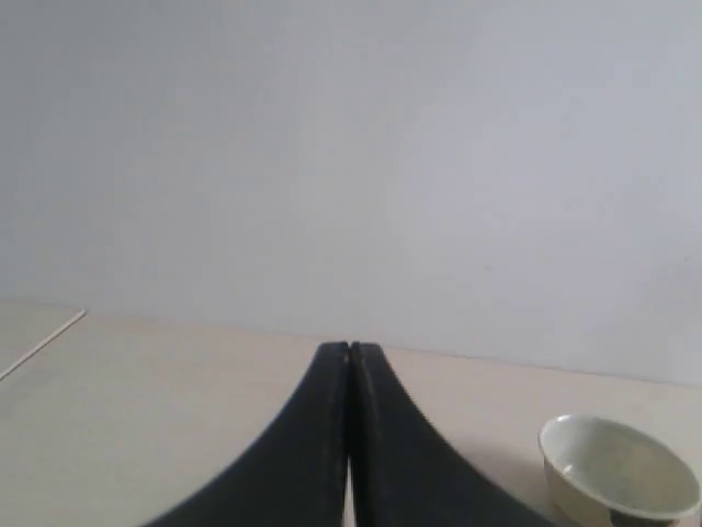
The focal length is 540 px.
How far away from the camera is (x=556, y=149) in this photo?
2.048ft

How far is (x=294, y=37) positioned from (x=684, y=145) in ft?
1.49

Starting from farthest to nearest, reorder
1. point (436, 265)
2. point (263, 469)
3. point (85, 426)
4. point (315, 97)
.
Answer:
point (436, 265), point (315, 97), point (85, 426), point (263, 469)

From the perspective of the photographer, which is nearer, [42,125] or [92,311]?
[42,125]

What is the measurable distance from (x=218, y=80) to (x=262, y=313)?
29.5 cm

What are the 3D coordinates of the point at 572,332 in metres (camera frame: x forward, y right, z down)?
(0.692, 0.284, 0.118)

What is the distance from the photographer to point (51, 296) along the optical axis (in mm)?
721

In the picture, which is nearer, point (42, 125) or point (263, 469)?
point (263, 469)

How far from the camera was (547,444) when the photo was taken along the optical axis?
18.71 inches

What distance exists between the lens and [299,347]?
27.20 inches

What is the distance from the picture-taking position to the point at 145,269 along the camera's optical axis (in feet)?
2.30

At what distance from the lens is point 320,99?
62.1 centimetres

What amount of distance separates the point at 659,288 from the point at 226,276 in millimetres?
539

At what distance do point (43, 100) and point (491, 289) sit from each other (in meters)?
0.59

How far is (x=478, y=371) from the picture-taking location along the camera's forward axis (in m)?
0.68

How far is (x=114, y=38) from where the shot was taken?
2.021 ft

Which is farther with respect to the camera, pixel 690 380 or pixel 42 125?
pixel 690 380

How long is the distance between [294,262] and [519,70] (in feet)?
1.14

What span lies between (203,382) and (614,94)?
0.55 m

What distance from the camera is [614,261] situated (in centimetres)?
66.1

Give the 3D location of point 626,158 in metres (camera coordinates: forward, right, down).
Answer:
(0.623, 0.318, -0.092)

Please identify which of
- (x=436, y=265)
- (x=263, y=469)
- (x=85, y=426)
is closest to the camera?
(x=263, y=469)

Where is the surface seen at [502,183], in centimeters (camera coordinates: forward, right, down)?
(64.0, 18.2, -6.5)
